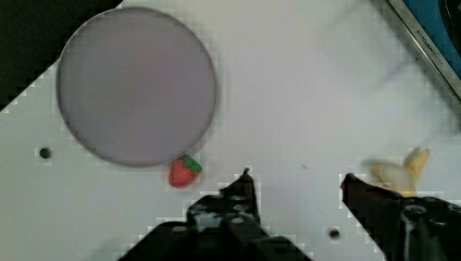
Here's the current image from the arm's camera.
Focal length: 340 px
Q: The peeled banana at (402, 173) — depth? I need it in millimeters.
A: 522 mm
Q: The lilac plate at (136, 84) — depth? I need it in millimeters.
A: 503 mm
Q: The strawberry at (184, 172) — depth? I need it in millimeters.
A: 517 mm
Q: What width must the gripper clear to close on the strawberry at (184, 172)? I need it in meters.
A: 0.053 m
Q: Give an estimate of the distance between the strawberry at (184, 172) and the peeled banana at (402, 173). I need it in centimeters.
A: 33.8 cm
